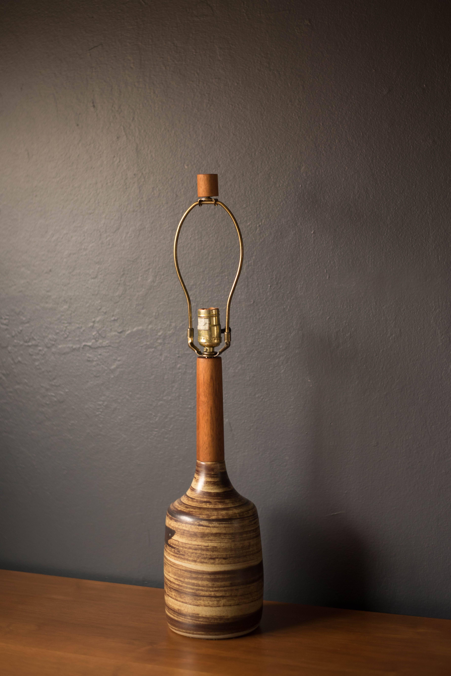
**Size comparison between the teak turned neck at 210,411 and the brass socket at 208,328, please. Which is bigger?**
Probably the teak turned neck.

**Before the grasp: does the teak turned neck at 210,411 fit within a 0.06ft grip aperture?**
no

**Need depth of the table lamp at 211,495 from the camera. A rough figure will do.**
Roughly 4ft from the viewpoint.

